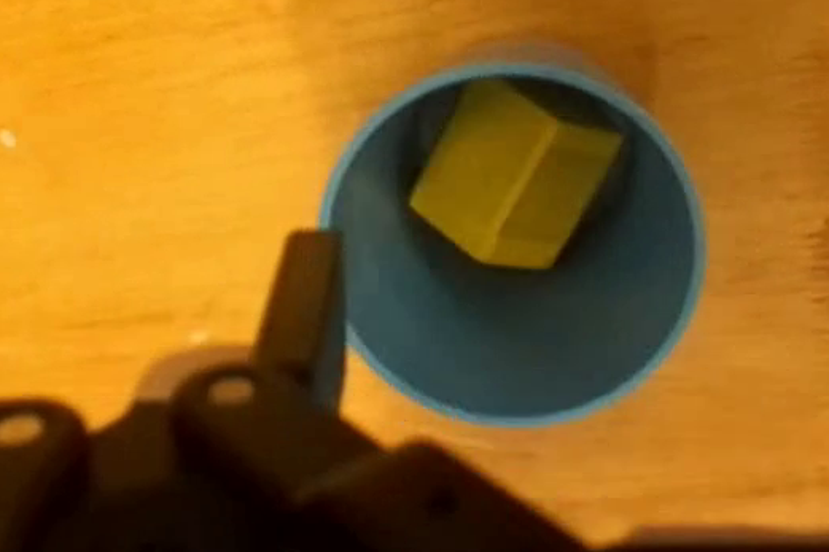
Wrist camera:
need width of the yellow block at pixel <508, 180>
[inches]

Maybe 1.6 in.

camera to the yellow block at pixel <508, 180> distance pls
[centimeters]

Around 28.5 cm.

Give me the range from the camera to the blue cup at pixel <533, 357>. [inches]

Its depth is about 10.6 in.

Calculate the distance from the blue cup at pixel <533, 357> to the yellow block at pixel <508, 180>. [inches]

It comes to 1.7 in.

